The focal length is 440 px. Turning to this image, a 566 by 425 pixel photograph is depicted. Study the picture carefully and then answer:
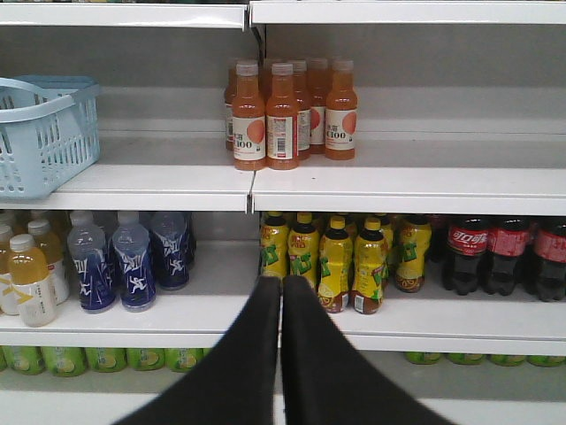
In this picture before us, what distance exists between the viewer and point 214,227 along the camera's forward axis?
1.182 metres

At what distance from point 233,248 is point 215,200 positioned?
0.423m

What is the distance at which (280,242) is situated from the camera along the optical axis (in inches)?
36.45

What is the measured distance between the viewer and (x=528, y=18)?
63.0cm

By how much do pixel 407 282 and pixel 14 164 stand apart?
0.787 meters

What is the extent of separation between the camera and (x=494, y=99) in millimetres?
1020

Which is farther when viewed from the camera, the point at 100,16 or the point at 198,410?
the point at 100,16

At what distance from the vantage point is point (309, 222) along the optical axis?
0.889m

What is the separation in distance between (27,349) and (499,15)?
1.190 meters

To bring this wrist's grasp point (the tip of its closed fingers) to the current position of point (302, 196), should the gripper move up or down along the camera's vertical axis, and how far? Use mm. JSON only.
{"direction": "up", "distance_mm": 35}

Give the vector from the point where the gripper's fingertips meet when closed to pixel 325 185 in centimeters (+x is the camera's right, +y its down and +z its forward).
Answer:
(8.0, -5.4, 66.3)

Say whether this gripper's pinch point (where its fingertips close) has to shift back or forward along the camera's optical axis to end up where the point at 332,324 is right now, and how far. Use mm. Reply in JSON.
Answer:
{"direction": "back", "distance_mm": 31}

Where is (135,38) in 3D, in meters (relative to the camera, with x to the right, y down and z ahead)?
(-0.328, -0.363, 0.994)

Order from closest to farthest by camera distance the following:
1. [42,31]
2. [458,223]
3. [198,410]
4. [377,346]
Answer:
1. [198,410]
2. [377,346]
3. [458,223]
4. [42,31]

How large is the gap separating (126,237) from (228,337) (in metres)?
0.844

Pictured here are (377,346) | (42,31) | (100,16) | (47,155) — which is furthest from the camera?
(42,31)

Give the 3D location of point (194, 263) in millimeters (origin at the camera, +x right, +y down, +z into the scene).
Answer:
(-218, 161, 1096)

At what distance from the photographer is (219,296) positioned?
3.220ft

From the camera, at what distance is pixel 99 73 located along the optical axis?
102.6 cm

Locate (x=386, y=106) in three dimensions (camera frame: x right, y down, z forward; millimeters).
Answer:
(249, -218, 1035)

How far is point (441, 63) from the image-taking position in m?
0.995

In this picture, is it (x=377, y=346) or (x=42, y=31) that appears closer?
(x=377, y=346)

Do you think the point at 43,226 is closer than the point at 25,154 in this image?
No

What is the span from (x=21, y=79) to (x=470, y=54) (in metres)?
0.942

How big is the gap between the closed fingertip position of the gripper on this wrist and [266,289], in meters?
0.016

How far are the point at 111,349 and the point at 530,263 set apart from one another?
3.238 ft

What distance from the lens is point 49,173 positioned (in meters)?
0.727
